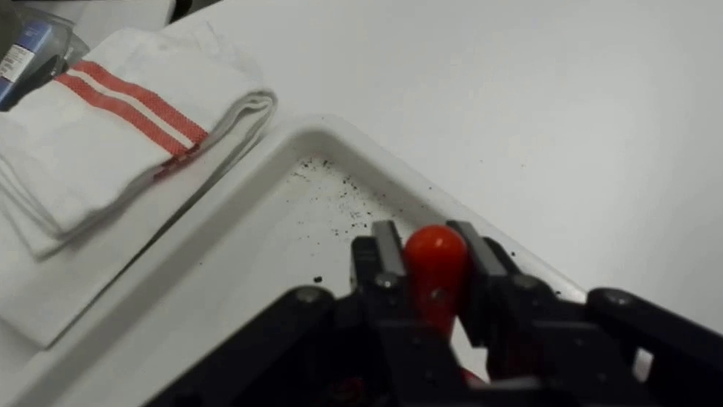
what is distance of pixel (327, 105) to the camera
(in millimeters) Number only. 353
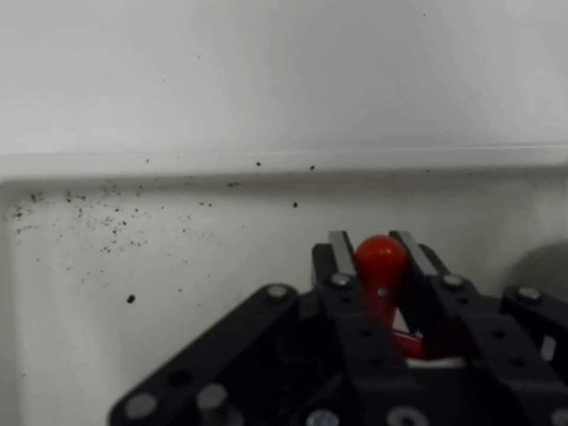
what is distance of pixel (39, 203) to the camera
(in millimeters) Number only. 227
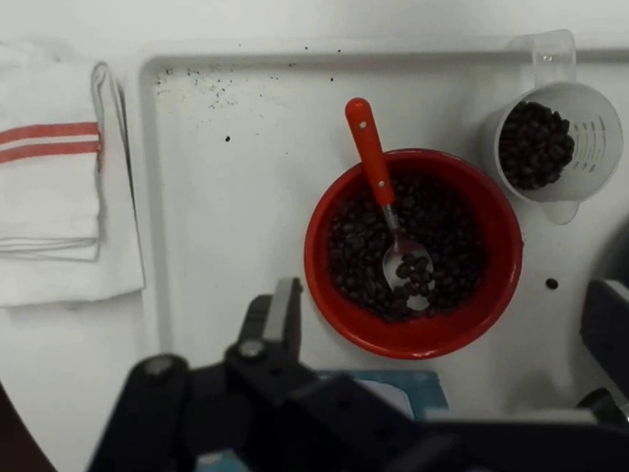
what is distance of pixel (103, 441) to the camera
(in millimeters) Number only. 90
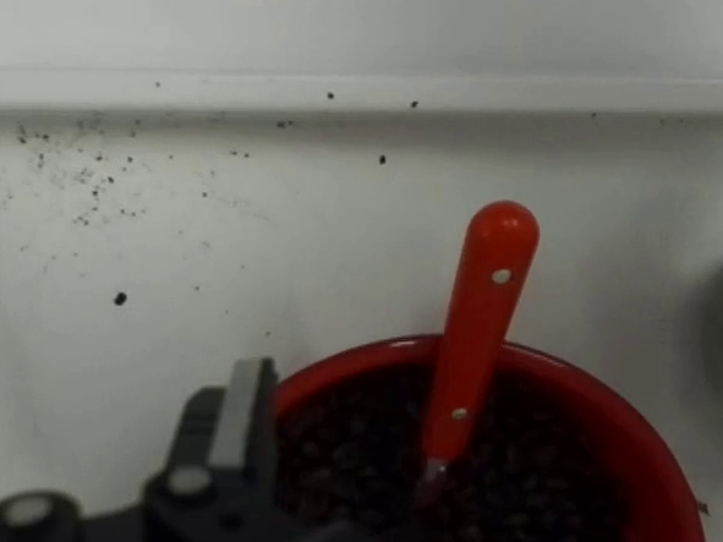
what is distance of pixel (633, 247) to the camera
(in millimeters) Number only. 308
